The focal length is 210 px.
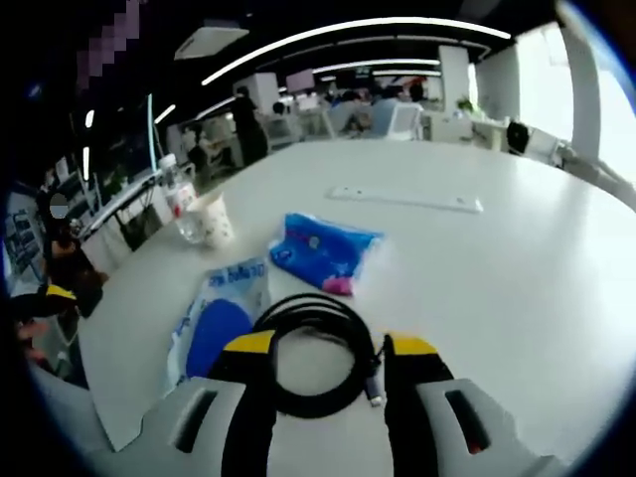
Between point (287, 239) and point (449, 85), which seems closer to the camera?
point (287, 239)

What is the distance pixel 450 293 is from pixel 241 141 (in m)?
3.452

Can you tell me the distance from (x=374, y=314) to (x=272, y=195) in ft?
1.220

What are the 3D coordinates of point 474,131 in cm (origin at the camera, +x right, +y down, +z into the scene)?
(334.2, -252.1, 344.1)

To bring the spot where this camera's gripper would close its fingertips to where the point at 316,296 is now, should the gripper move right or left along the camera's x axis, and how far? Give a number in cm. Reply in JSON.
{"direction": "left", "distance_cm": 2.2}

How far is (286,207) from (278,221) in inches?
2.00

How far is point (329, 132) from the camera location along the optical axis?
1.966 m

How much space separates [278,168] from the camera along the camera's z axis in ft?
2.136

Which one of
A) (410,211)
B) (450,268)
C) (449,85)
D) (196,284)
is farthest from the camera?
(449,85)

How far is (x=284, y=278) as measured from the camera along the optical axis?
0.819 ft

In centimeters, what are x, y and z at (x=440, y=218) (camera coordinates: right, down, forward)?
(17.9, -3.8, 30.0)

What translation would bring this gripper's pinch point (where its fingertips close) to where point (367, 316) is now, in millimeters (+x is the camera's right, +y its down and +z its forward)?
(26, 17, 64)

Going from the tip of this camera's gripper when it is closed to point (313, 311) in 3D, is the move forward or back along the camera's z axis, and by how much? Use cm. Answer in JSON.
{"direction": "forward", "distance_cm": 5.9}

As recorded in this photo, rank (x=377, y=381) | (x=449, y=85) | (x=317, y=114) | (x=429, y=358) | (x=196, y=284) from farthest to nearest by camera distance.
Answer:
(x=449, y=85), (x=317, y=114), (x=196, y=284), (x=377, y=381), (x=429, y=358)

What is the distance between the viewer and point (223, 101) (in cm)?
384.8

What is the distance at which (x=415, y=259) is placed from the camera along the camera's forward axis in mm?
240

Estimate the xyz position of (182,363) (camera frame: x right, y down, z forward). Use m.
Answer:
(-0.153, 0.127, 0.153)

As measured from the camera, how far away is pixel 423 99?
4.157 metres

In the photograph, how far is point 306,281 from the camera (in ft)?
0.789

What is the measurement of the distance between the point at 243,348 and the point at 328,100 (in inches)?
140.73

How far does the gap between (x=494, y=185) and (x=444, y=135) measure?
2645 millimetres

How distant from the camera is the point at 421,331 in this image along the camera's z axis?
0.548ft

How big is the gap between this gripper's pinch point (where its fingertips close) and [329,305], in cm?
6.9

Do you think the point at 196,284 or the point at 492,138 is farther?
the point at 492,138

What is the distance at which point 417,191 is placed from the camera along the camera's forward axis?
380 mm

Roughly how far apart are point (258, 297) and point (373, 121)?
2.086 meters
